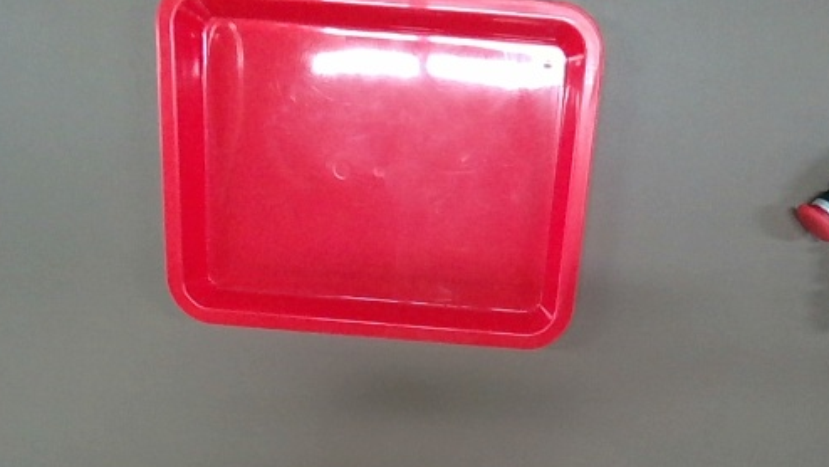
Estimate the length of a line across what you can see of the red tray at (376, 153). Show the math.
Physical span ≈ 33.2 cm
Edge pixels: (162, 145), (590, 179)
Span in the image = sqrt((590 - 162)^2 + (179 - 145)^2) = 429 px
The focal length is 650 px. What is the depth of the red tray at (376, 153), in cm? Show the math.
Distance from the camera = focal length * physical span / span in the image = 650 * 33.2 / 429 = 50.3 cm
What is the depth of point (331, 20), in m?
0.495
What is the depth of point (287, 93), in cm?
51.4
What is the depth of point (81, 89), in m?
0.518
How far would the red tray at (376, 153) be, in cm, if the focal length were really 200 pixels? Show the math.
Distance from the camera = focal length * physical span / span in the image = 200 * 33.2 / 429 = 15.5 cm
